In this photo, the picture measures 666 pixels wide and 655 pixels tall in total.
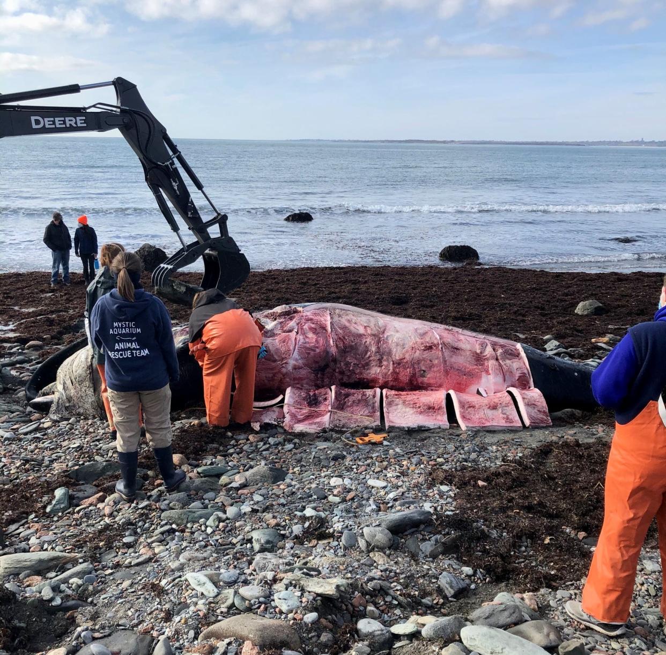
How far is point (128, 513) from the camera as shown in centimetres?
550

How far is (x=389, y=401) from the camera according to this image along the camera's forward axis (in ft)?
24.8

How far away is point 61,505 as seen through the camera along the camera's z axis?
5.63 m

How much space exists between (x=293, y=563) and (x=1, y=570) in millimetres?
2098

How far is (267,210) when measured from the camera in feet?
127

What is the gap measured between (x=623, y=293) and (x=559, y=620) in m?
13.2

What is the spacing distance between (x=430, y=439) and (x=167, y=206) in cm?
531

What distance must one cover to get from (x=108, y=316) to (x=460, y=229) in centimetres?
2952

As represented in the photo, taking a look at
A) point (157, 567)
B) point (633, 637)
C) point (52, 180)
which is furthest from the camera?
point (52, 180)

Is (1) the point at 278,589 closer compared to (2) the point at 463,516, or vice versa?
(1) the point at 278,589

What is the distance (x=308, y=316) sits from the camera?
26.8ft

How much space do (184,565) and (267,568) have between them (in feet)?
2.05

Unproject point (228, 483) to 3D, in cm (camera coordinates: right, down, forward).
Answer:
(-100, 149, 608)

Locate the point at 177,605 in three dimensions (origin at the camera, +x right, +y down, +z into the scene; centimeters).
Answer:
(-100, 180, 412)

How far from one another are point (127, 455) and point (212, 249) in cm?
451

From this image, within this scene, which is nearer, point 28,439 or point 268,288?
point 28,439

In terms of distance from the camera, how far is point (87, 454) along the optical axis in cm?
680

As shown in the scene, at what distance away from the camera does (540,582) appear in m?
4.50

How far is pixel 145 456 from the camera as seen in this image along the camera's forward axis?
6582mm

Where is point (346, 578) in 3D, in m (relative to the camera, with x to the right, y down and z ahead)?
(0.09, 1.73, 4.39)

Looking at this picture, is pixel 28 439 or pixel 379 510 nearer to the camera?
pixel 379 510

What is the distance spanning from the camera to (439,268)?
797 inches

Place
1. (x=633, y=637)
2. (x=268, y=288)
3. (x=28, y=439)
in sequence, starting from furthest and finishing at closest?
1. (x=268, y=288)
2. (x=28, y=439)
3. (x=633, y=637)
